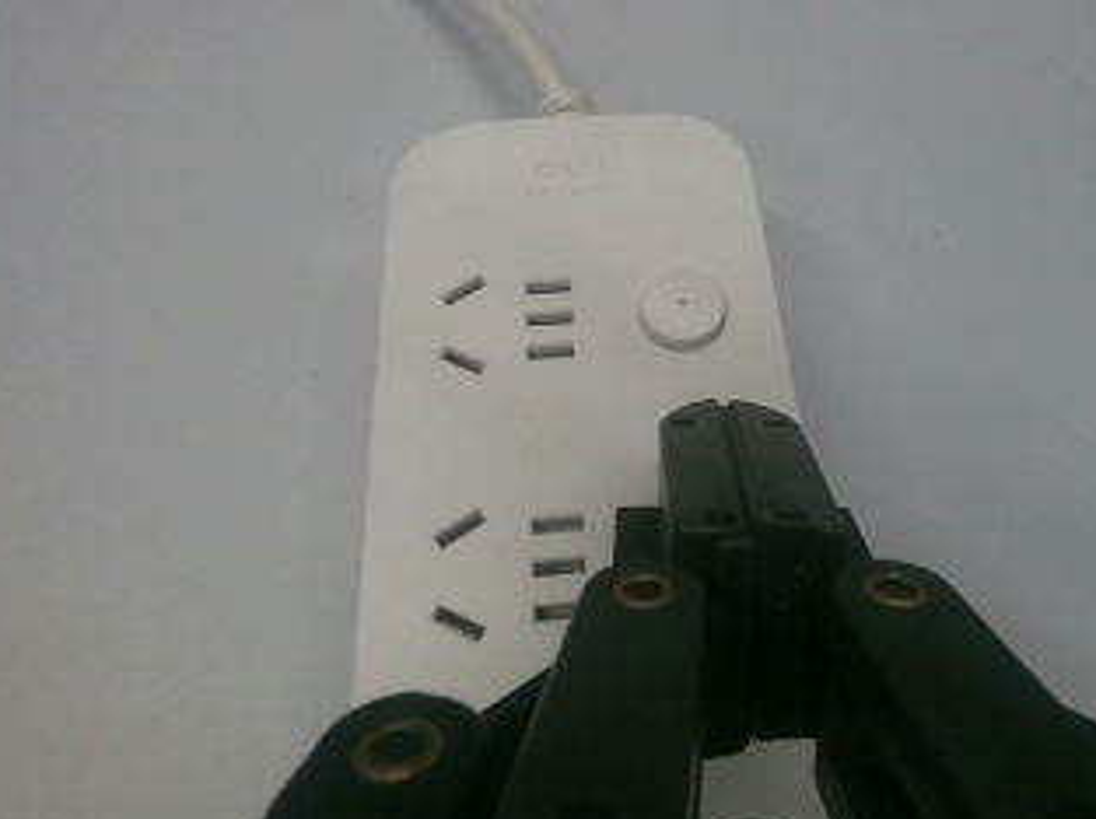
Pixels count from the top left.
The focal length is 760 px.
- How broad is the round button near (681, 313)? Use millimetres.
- 14 millimetres
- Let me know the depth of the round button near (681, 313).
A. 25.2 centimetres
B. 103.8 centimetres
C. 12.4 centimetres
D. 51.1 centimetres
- C
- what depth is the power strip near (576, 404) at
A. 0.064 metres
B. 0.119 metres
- B
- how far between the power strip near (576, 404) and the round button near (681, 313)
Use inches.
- 0.9 inches
